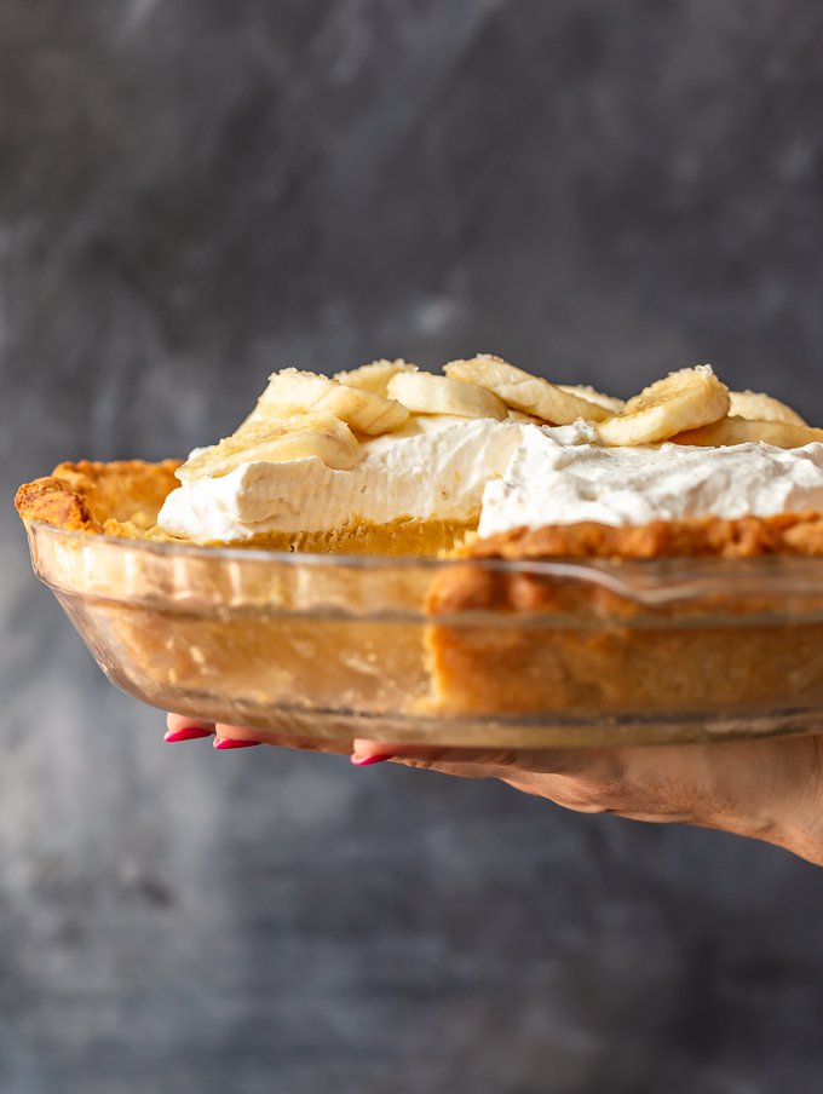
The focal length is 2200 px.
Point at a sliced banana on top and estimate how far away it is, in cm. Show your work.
Location: (277, 445)
Endpoints: (178, 467), (352, 433)
Span in the image = sqrt((352 - 178)**2 + (467 - 433)**2) = 177 px
Physical span ~ 4.2 cm
Distance from the camera = focal length * physical span / span in the image = 2200 * 4.2 / 177 = 52.2 cm
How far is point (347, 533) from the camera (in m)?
0.523
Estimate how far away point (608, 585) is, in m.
0.417
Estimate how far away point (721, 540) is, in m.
0.447
